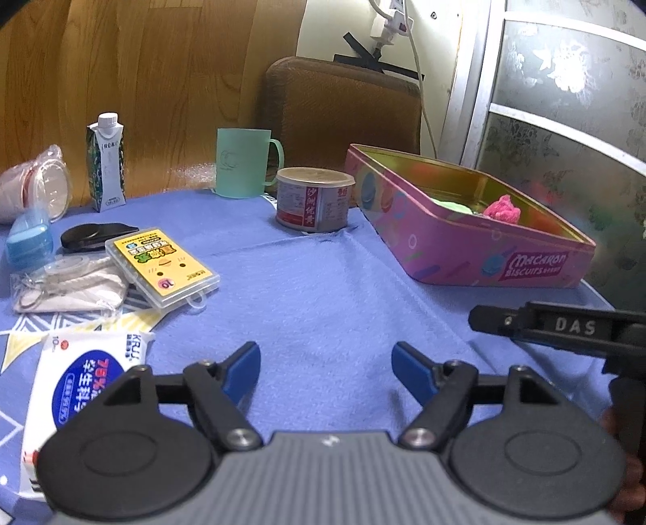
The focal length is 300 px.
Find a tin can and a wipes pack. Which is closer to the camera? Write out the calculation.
Tin can: at (313, 200), depth ≈ 29.1 cm
Wipes pack: at (81, 376), depth ≈ 10.1 cm
Comparison: 10.1 < 29.1
Closer to the camera: wipes pack
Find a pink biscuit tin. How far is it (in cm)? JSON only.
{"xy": [464, 259], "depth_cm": 24.4}
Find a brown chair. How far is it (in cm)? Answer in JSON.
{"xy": [343, 109], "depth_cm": 47.8}
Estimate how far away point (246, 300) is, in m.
0.20
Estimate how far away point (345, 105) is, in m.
0.47
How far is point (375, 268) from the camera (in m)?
0.25
